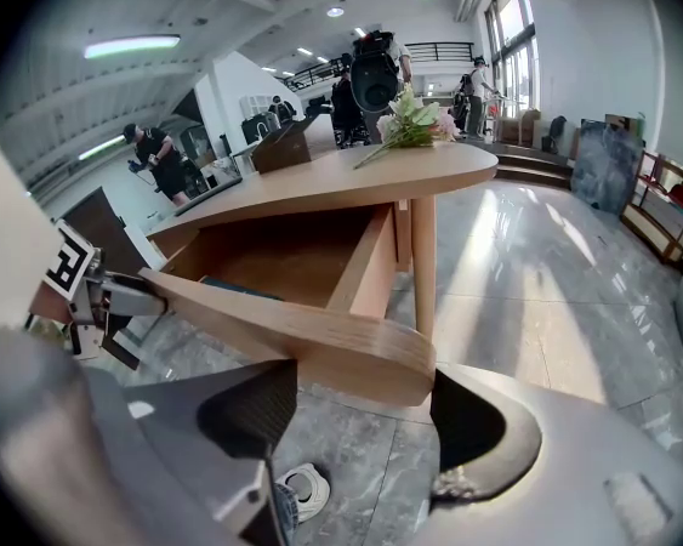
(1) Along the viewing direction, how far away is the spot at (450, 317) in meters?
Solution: 0.481
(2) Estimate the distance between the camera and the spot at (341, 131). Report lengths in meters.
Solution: 2.712
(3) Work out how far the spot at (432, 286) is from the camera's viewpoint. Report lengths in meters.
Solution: 0.258
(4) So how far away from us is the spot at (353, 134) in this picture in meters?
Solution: 2.711
